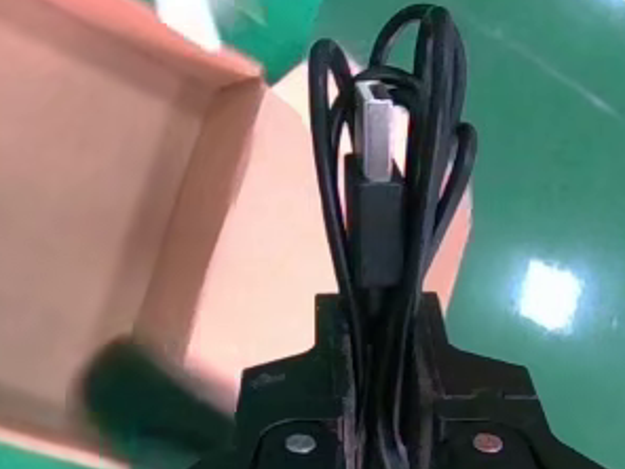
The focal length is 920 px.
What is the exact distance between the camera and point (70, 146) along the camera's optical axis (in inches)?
20.77

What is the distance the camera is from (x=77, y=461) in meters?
0.513

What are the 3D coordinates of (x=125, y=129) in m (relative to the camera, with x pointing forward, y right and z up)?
(0.546, -0.109, 0.060)

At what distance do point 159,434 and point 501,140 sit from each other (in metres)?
0.354

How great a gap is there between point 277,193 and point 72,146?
0.121 meters

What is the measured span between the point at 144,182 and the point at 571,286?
1.250 ft

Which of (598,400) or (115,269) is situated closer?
(115,269)

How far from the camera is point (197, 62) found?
552 mm

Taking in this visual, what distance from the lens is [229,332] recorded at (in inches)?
21.19

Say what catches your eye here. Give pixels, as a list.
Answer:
- thin bundled cable (389,269)

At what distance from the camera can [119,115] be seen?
1.786 ft

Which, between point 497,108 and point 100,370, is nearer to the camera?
point 100,370

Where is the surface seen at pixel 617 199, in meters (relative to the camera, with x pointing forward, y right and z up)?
(0.794, 0.262, 0.029)

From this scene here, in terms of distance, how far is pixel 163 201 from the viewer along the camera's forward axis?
55.6 cm

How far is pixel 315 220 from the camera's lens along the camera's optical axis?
1.916 ft

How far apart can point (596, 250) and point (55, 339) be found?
0.465m

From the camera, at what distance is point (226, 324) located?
0.536 m
